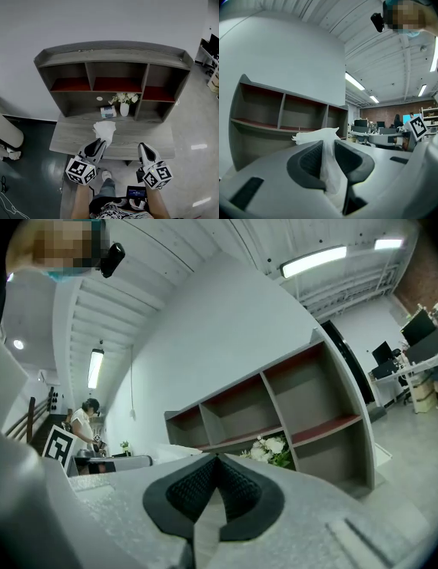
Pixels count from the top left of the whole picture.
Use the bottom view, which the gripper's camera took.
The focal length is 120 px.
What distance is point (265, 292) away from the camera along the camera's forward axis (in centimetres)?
54.1

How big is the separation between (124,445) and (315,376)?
2095 mm

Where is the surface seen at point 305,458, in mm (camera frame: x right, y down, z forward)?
(358, 268, 374)

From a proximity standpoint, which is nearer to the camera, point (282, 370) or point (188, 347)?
point (282, 370)

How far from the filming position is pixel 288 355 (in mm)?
353

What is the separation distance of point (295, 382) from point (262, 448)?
30.5cm

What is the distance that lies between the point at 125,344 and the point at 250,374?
2189mm

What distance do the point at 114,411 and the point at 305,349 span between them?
107.96 inches

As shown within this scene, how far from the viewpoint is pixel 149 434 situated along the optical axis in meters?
1.005

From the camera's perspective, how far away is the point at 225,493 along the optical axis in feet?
0.276

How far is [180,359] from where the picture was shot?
0.846 m

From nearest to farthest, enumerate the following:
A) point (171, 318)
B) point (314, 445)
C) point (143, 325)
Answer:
point (314, 445) → point (171, 318) → point (143, 325)

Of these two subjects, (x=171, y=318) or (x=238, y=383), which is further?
(x=171, y=318)

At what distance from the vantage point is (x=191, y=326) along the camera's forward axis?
83.0cm

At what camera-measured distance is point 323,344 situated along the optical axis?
30.1 centimetres

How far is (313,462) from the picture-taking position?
35.3cm

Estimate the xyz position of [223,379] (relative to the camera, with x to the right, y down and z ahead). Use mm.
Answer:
(23, -78, 630)
